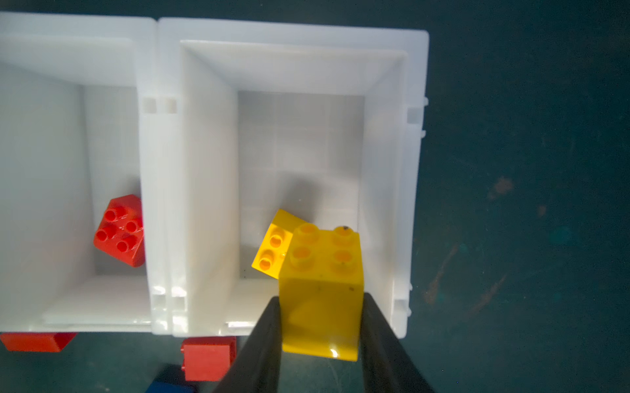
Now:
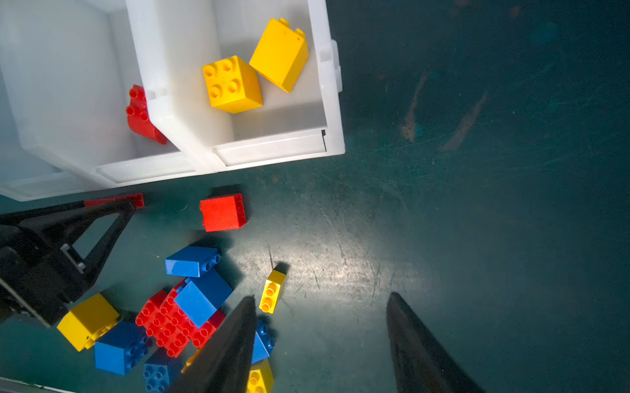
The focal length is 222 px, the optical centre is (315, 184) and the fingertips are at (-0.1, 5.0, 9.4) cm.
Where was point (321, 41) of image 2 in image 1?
[400, 291]
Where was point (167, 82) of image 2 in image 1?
[186, 292]
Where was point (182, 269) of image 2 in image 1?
out of view
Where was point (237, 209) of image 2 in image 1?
[230, 358]
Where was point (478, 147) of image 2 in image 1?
[489, 322]
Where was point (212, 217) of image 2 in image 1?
[196, 365]
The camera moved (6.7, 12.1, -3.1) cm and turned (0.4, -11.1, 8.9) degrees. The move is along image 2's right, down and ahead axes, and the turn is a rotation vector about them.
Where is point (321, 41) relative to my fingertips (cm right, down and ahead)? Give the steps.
In image 1: (400, 291)
Lens distortion: small
Without the rotation = (400, 291) rotated by (-0.4, 11.1, -8.9) degrees = (473, 285)
Disparity in y = 285 - 41 = 244 px
Pixels from centre = 285 - 184 = 101 px
Depth = (focal length * move down - pixels from centre * move ahead) / disparity = (222 * 12.1 - 101 * (-3.1)) / 244 = (2686.2 - (-313.1)) / 244 = 2999.3 / 244 = 12.3 cm
Right of the camera ≈ 0.3 cm
Down from the camera ≈ -7.4 cm
Offset = (right, down, depth) - fingertips = (0.3, -7.4, 12.3) - (-0.1, 5.0, 9.4) = (0.4, -12.4, 2.9) cm
Between the fingers? no
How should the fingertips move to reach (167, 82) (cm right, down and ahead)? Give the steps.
In image 1: (186, 292)
Lens distortion: small
Without the rotation = (186, 292) rotated by (-0.4, 11.1, -8.9) degrees = (254, 299)
Disparity in y = 299 - 82 = 217 px
Pixels from centre = 299 - 184 = 115 px
Depth = (focal length * move down - pixels from centre * move ahead) / disparity = (222 * 12.1 - 115 * (-3.1)) / 217 = (2686.2 - (-356.5)) / 217 = 3042.7 / 217 = 14.0 cm
Right of the camera ≈ -9.4 cm
Down from the camera ≈ -6.1 cm
Offset = (right, down, depth) - fingertips = (-9.4, -6.1, 14.0) - (-0.1, 5.0, 9.4) = (-9.3, -11.1, 4.6) cm
Between the fingers? no
